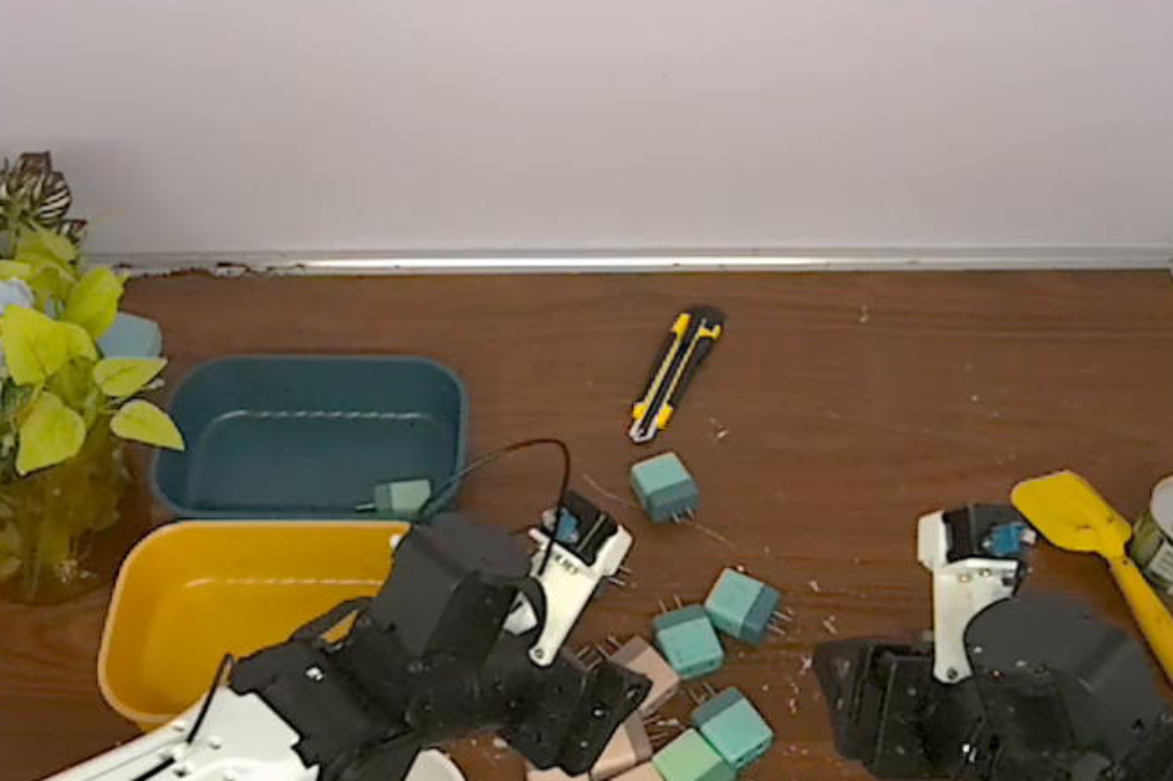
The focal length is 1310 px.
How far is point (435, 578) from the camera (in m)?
0.630
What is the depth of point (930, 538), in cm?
69.9
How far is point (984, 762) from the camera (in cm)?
62.4
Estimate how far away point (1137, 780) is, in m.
0.551
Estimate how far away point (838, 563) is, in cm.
102.9
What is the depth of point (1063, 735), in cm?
55.6
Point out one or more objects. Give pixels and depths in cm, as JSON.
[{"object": "teal storage bin", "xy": [257, 433], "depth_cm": 110.5}, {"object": "teal plug", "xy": [666, 486], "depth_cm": 104.1}, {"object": "yellow black utility knife", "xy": [692, 336], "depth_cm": 115.6}]
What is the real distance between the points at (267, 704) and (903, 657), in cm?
31.9
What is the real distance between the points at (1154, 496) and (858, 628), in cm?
24.5
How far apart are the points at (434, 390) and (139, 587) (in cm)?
27.7
